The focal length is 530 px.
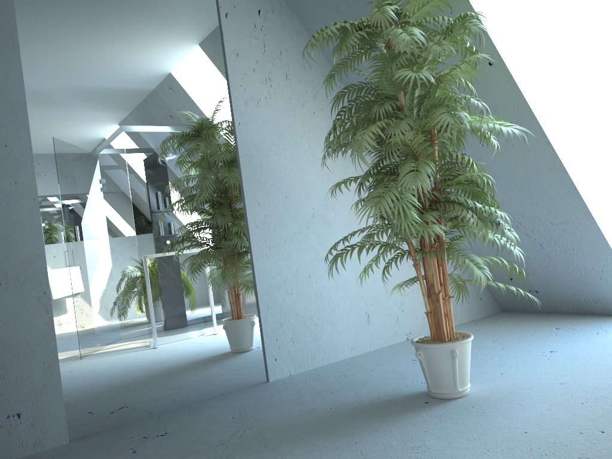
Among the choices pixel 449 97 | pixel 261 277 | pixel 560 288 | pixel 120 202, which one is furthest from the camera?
pixel 560 288

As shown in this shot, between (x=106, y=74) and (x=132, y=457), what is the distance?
73.9 inches

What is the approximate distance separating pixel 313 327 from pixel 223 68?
167cm

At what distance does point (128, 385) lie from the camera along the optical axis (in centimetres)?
269

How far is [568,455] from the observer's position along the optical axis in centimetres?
169

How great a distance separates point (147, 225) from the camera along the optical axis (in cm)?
282

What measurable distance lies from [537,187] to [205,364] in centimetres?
225

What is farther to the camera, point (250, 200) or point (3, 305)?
point (250, 200)

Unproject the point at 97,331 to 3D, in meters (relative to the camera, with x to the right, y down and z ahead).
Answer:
(-1.04, 0.51, 2.63)

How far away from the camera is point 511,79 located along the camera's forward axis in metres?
2.86

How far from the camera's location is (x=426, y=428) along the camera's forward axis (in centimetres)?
208

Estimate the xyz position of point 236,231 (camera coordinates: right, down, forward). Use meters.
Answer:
(-0.40, 0.01, 3.11)

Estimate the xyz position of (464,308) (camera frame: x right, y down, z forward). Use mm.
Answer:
(1232, 610, 4116)

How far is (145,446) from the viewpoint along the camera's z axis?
2304mm

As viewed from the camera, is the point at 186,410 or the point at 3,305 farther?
the point at 186,410

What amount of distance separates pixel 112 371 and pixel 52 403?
0.96 feet

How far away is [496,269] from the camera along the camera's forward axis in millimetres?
4044

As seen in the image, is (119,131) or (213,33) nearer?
(119,131)

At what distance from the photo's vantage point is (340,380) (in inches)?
116

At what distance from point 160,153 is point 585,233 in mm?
2598

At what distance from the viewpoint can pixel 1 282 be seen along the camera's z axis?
94.8 inches

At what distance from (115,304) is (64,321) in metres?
0.24

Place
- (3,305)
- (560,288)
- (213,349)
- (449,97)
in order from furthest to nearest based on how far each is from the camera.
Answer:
1. (560,288)
2. (213,349)
3. (3,305)
4. (449,97)
